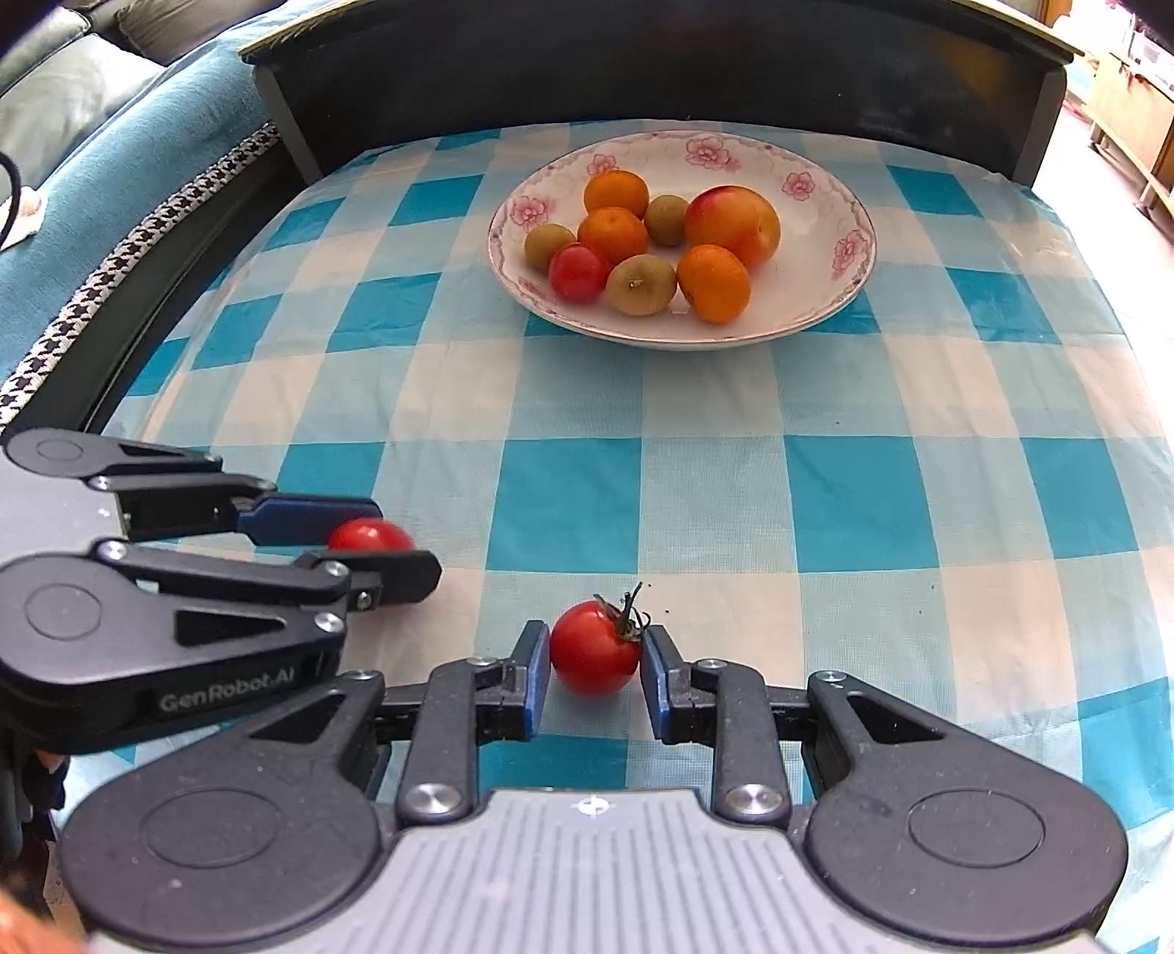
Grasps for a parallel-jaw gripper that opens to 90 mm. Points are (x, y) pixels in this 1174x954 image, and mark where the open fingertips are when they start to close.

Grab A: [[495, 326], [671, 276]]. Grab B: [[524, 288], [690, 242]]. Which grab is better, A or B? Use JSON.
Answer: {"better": "A", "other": "too_narrow"}

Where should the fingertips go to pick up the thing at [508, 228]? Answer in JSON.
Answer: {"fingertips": [[637, 351], [655, 244]]}

